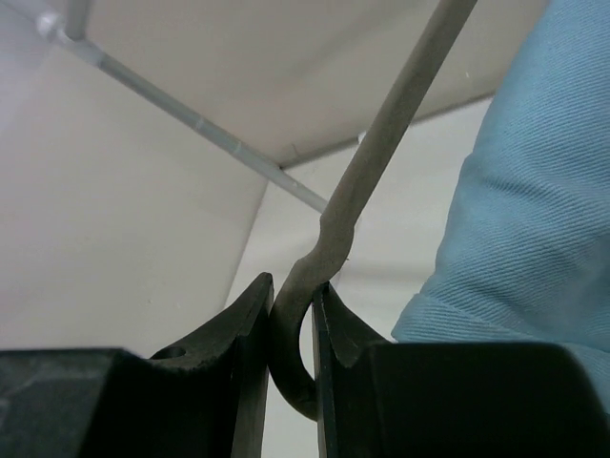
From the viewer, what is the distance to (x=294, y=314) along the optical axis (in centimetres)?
11.8

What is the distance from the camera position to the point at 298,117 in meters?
0.840

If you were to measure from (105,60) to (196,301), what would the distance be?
0.593 meters

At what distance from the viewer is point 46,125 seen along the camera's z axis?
0.738 metres

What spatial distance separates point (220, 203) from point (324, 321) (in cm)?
88.4

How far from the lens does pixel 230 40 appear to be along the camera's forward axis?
687 millimetres

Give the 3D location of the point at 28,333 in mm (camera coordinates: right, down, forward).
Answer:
(-527, 192, 703)

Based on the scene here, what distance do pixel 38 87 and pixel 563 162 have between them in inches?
35.66

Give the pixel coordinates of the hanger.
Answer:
(381, 143)

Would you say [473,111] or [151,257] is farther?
[151,257]

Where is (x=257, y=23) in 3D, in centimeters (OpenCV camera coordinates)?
(-8.2, -34.9, 62.6)

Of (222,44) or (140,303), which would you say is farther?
(140,303)

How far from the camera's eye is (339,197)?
0.124 metres

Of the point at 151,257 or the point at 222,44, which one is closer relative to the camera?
the point at 222,44

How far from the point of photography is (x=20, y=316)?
0.698 metres

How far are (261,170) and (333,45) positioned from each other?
0.815ft

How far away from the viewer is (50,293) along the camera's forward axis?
0.727 meters

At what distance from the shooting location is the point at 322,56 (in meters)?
0.647
